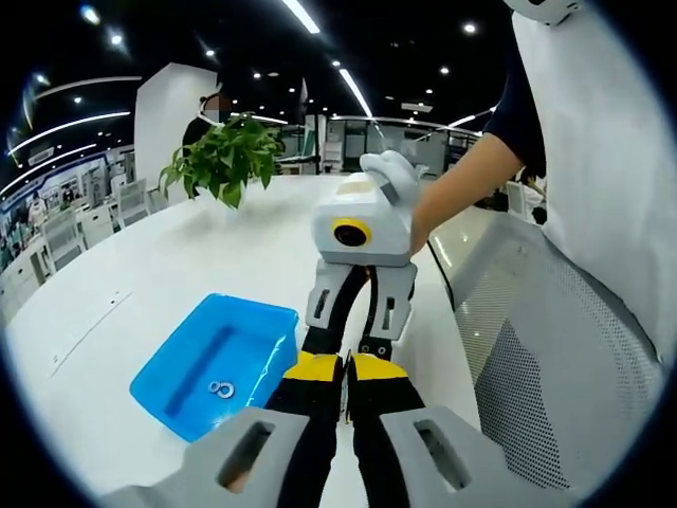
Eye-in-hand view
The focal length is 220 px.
Prompt: Estimate the camera's range to the spot at <510, 149>.
Response: 0.208 metres

Prompt: How far does the spot at <363, 206> lie from the point of view of this shot?
Response: 0.141 metres

Prompt: Is it the spot at <278, 203> or the spot at <363, 251> that's farther from the camera?
Response: the spot at <278, 203>

Prompt: Depth to the spot at <451, 398>, please.
Response: 0.175 metres

Prompt: Depth reading at the spot at <403, 132>?
Response: 4.839 metres

Prompt: the depth at the spot at <413, 118>?
Response: 4.694 metres

